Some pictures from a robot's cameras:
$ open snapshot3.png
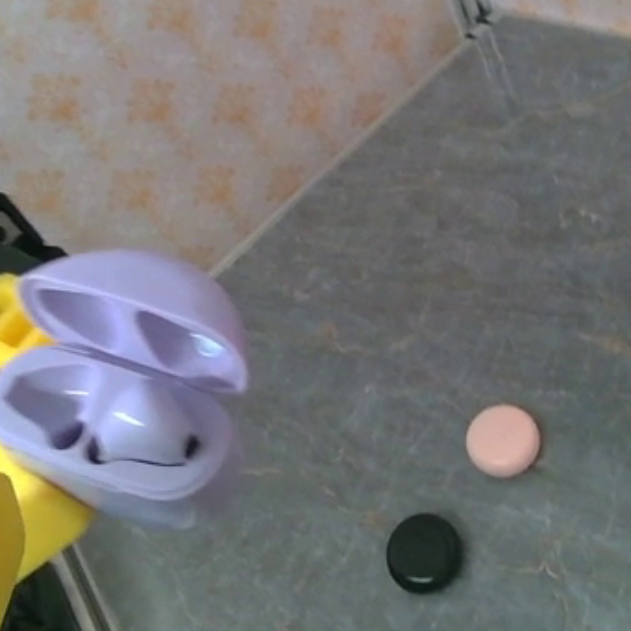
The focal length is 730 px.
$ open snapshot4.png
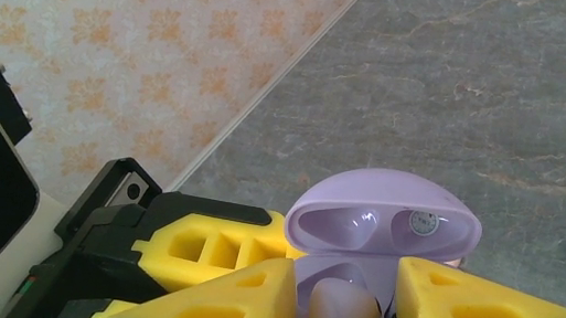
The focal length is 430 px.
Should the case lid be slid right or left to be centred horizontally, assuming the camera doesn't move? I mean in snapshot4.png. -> left
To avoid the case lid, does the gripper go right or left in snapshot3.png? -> right
